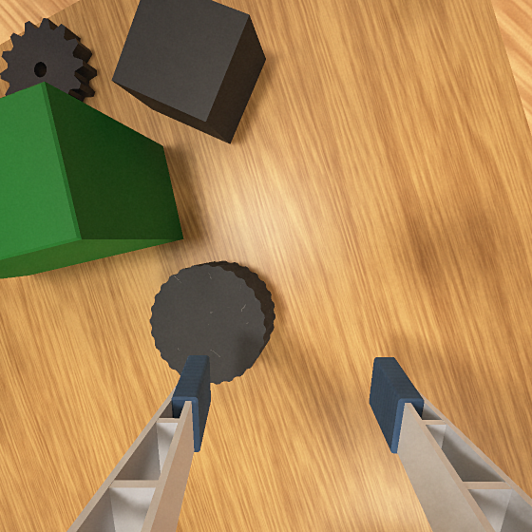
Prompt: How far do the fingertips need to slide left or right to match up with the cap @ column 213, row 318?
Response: Left: 2.9 centimeters

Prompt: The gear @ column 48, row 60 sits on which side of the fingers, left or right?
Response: Left

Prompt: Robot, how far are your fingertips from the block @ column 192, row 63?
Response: 11.7 centimeters

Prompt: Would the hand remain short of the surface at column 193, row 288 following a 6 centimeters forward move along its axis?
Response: No

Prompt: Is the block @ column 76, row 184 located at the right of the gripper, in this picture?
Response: No

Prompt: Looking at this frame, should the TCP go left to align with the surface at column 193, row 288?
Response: Yes

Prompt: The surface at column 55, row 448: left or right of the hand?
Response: Left

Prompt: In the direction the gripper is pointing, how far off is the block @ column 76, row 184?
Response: 0.8 centimeters

